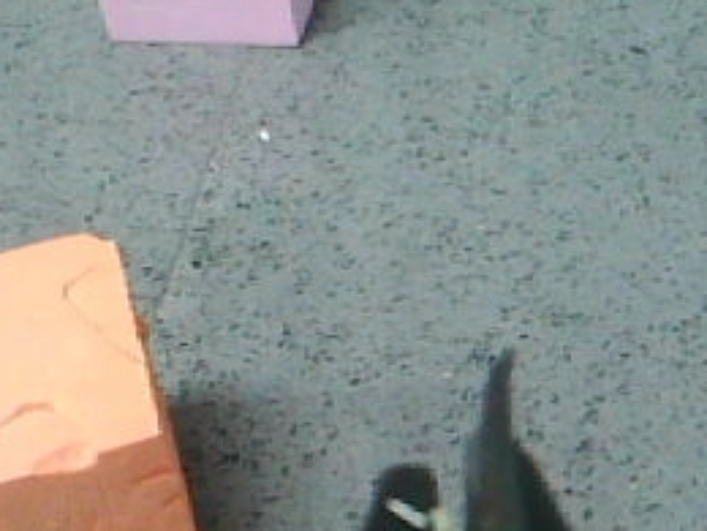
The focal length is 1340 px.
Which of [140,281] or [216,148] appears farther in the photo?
[216,148]

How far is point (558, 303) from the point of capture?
0.335 m

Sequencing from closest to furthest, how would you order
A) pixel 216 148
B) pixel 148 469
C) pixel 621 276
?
pixel 148 469 → pixel 621 276 → pixel 216 148

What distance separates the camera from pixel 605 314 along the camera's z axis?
331 millimetres

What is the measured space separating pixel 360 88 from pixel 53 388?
18.3cm

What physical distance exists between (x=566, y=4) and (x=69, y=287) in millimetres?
223

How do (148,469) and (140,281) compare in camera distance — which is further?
(140,281)

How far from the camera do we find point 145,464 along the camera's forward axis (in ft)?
0.805

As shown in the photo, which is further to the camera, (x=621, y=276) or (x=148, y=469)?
(x=621, y=276)

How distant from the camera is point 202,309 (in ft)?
1.135

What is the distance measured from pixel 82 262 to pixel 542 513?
187mm

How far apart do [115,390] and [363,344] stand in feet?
0.310

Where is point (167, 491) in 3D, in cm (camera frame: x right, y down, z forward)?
(-3.4, 4.1, 25.2)

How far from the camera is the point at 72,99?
418 millimetres

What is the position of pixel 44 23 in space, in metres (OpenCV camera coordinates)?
(-0.102, -0.081, 0.450)

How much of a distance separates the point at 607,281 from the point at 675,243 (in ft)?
0.077

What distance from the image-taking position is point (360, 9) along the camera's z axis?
440 mm

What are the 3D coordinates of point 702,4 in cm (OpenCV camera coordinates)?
(11.3, -8.4, 42.3)

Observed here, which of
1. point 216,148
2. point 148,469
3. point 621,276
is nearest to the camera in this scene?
point 148,469

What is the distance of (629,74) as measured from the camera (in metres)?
0.401

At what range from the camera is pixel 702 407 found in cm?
30.7

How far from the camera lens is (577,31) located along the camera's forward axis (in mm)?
420

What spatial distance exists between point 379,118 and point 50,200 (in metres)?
0.097
